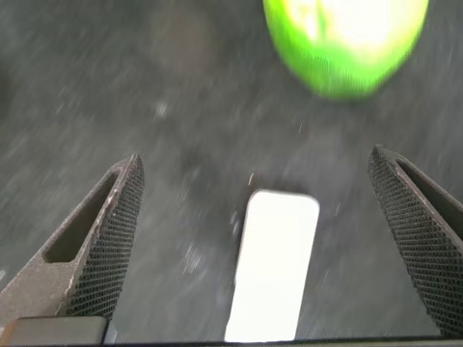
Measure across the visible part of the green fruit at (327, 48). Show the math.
Actual span ≈ 5.5 cm
Edges: (277, 48), (411, 48)
Apparent span = 411 - 277 = 134 px
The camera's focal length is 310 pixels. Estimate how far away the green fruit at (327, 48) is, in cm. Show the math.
Distance from the camera = focal length · actual span / apparent span = 310 · 5.5 / 134 = 12.7 cm
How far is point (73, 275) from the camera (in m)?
0.073
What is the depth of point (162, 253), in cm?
16.8
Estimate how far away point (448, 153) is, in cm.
18.5
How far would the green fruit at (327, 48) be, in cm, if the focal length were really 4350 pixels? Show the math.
Distance from the camera = focal length · actual span / apparent span = 4350 · 5.5 / 134 = 178.5 cm
